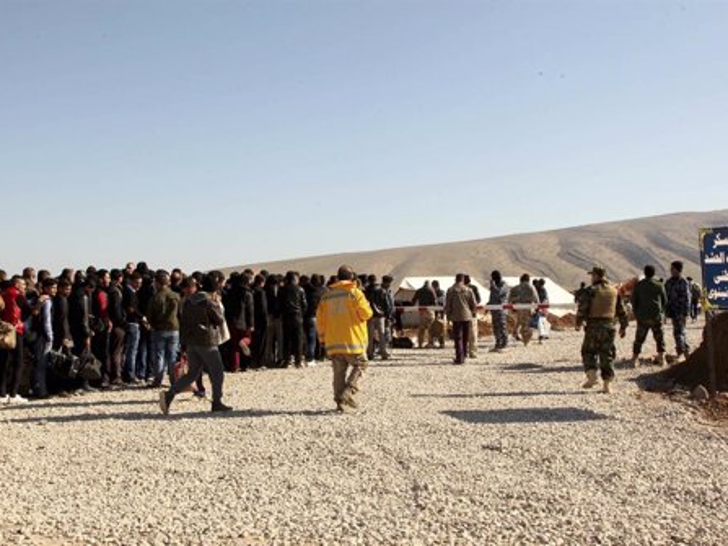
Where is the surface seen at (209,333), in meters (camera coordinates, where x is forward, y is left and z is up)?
(10.38, 2.03, -0.79)

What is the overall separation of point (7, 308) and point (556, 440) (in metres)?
8.02

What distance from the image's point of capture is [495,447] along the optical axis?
8108 millimetres

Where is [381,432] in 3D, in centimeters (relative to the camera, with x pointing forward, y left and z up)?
(893, -20, -178)

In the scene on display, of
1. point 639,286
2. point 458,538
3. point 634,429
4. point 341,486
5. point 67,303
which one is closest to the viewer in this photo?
point 458,538

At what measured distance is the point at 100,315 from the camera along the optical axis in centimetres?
1312

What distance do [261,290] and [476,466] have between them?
9.28 m

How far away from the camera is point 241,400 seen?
1168cm

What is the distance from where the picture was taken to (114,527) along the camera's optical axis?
5.53 m

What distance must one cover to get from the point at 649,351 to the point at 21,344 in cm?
1412

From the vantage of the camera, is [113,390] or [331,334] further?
[113,390]

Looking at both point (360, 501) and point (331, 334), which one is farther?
point (331, 334)

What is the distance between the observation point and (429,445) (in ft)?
27.0

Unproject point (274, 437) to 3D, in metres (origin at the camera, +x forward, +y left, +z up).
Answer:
(8.72, 0.98, -1.80)

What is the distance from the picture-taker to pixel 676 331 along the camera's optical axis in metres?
15.7

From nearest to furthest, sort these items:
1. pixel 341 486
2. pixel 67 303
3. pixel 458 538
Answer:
pixel 458 538, pixel 341 486, pixel 67 303

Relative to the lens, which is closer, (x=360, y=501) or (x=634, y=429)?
(x=360, y=501)

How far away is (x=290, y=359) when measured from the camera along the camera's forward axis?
18.1 meters

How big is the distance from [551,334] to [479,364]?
34.4ft

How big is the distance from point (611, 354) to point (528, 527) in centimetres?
686

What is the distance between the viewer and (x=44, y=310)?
12.0m

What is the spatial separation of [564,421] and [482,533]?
14.8 feet

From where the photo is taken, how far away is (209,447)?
27.0 ft
